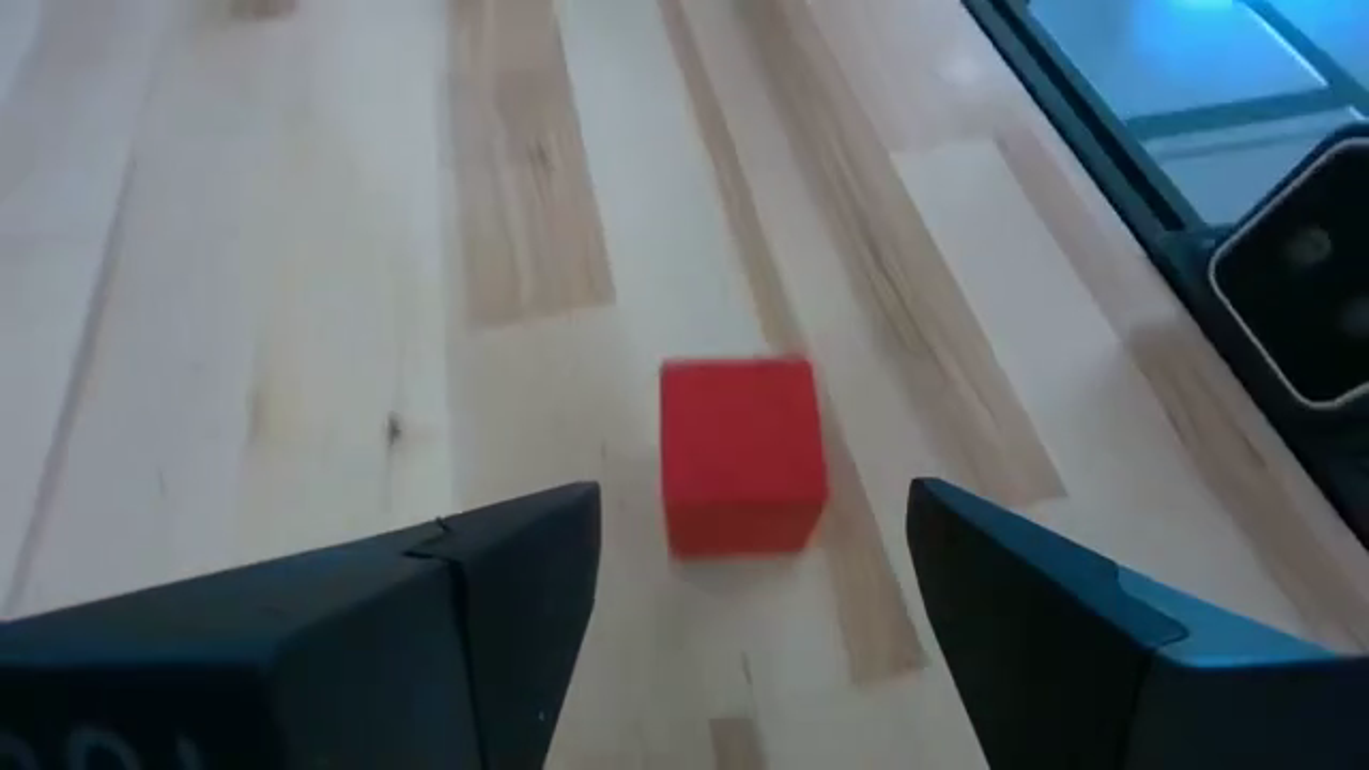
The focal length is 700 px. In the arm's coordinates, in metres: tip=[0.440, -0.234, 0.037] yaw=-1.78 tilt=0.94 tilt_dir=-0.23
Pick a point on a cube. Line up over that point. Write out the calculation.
Cube: at (743, 454)
Going straight down, the gripper lands at: (738, 587)
Error right in the image ≈ -0.001 m
Error up in the image ≈ 0.014 m
Image right, in the arm's axes = (cos(yaw), sin(yaw)) = (cos(-1.78), sin(-1.78)) = (-0.208, -0.978)
Image up, in the arm's axes = (-sin(yaw), cos(yaw)) = (0.978, -0.208)
Move = error right * image right + error up * image up = -0.001 * (-0.208, -0.978) + 0.014 * (0.978, -0.208) = (0.014, -0.002) m
Goal = tip + move = (0.440, -0.234) + (0.014, -0.002) = (0.454, -0.236) m
Length of the move = sqrt(0.014^2 + (-0.002)^2) = 0.014 m
Lined up before the move (within 0.02 m)? 0.014 < 0.02, so yes
